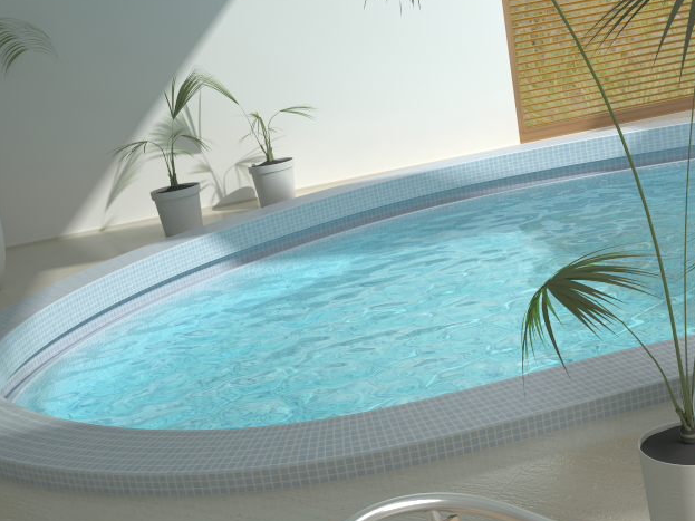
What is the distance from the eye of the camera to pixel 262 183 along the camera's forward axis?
8.64 m

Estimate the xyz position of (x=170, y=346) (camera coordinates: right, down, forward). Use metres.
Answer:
(-1.07, 0.52, 5.95)

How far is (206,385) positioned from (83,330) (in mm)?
1740

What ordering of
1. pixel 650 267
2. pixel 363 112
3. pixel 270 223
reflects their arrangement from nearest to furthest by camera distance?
pixel 650 267 → pixel 270 223 → pixel 363 112

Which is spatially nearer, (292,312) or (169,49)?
(292,312)

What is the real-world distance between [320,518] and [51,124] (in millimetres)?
6666

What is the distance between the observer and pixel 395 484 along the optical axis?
10.1 ft

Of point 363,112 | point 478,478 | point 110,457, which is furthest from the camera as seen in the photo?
point 363,112

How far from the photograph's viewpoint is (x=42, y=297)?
631 centimetres

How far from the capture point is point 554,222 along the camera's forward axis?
7.36 metres

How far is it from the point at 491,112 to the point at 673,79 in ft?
25.6

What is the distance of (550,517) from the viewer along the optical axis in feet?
8.96

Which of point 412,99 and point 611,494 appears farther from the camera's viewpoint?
point 412,99

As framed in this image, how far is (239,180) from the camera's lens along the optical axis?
918cm

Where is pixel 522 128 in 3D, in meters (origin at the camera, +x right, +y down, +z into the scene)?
(1.72, -1.29, 9.74)

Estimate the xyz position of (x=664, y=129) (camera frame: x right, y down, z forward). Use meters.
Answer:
(2.80, -1.15, 8.75)

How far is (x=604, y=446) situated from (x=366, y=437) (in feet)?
2.52

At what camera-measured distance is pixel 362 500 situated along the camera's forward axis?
9.92ft

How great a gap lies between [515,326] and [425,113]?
4527 millimetres

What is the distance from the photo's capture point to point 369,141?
9.33 meters

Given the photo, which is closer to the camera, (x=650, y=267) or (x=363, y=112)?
(x=650, y=267)

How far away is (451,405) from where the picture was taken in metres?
3.42

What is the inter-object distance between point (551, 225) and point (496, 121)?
2.48 m
